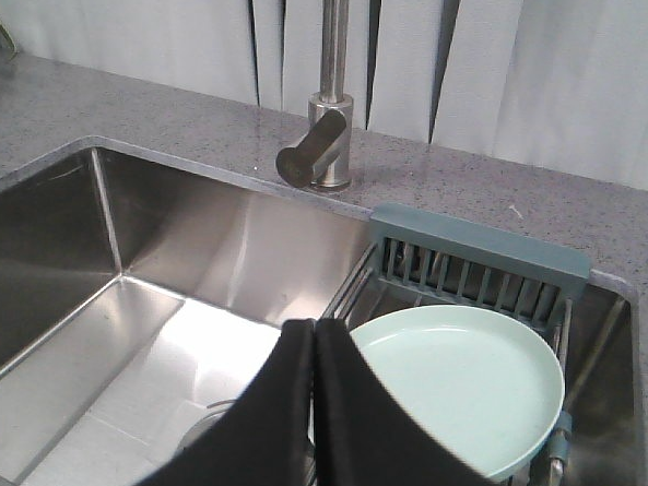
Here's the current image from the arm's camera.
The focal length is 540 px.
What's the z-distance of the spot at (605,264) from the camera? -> 46.7 centimetres
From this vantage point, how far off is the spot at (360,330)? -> 46.6 centimetres
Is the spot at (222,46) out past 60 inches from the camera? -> no
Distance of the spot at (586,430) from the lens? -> 40.5 centimetres
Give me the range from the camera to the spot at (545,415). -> 35.0 centimetres
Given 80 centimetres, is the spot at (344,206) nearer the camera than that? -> yes
